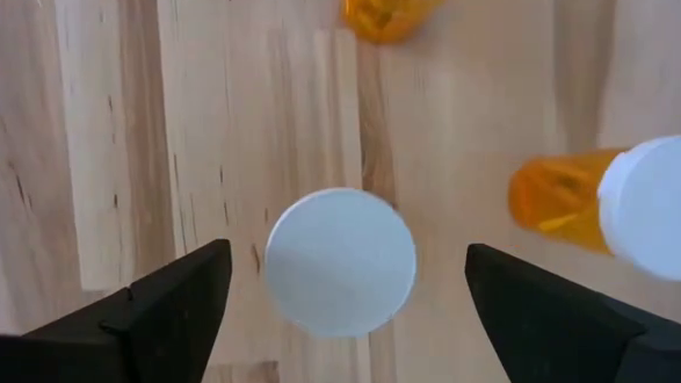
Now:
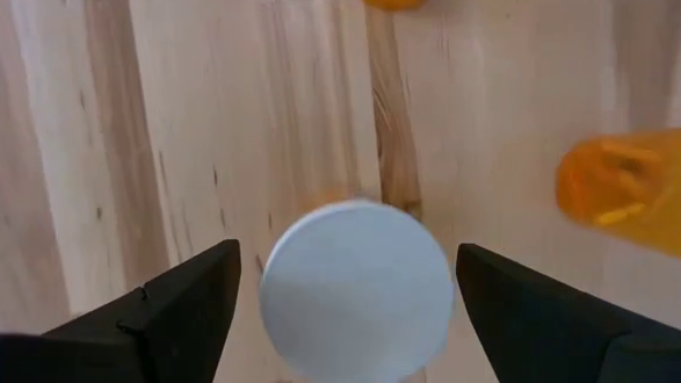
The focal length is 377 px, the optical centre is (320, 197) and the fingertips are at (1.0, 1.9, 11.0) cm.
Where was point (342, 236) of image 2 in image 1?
[332, 217]
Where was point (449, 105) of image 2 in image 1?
[422, 126]
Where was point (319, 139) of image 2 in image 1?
[313, 149]
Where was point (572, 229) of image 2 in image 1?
[521, 233]
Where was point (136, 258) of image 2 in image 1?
[146, 241]
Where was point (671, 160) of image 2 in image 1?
[597, 179]
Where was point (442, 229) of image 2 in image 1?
[413, 230]
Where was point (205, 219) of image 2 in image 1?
[210, 212]
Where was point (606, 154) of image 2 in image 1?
[549, 172]
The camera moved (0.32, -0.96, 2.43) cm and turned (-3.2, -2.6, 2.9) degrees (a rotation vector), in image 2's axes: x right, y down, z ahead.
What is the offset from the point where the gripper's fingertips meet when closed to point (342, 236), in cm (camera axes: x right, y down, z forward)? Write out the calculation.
Same point in image 1: (332, 217)
Lens distortion: small
Without the rotation = (332, 217) rotated by (3.2, 2.6, -2.9) degrees = (350, 195)
Disparity in y = 195 - 236 = -41 px
Pixels from centre = 195 - 197 = -2 px
Depth = (focal length * move down - pixels from centre * move ahead) / disparity = (377 * (-0.96) - (-2) * 2.43) / (-41) = (-361.92 - (-4.86)) / (-41) = -357.06 / (-41) = 8.7 cm
Right of the camera = (x - centre x) * depth / focal length = (342 - 320) * 8.7 / 377 = 0.5 cm
Down from the camera = (y - centre y) * depth / focal length = (236 - 197) * 8.7 / 377 = 0.9 cm
Offset = (right, down, depth) - fingertips = (0.5, 0.9, 8.7) - (1.0, 1.9, 11.0) = (-0.5, -1.0, -2.3) cm
If I closed now, would that point be between the fingertips? maybe
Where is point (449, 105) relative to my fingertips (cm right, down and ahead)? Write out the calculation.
Same point in image 1: (422, 126)
Lens distortion: small
Without the rotation = (422, 126) rotated by (3.2, 2.6, -2.9) degrees = (438, 97)
Disparity in x = 438 - 449 = -11 px
Pixels from centre = 438 - 320 = 118 px
Depth = (focal length * move right - pixels from centre * move ahead) / disparity = (377 * 0.32 - 118 * 2.43) / (-11) = (120.64 - 286.74) / (-11) = -166.1 / (-11) = 15.1 cm
Right of the camera = (x - centre x) * depth / focal length = (449 - 320) * 15.1 / 377 = 5.2 cm
Down from the camera = (y - centre y) * depth / focal length = (105 - 197) * 15.1 / 377 = -3.7 cm
Offset = (right, down, depth) - fingertips = (5.2, -3.7, 15.1) - (1.0, 1.9, 11.0) = (4.2, -5.6, 4.1) cm
If I closed now, would that point be between the fingertips? no
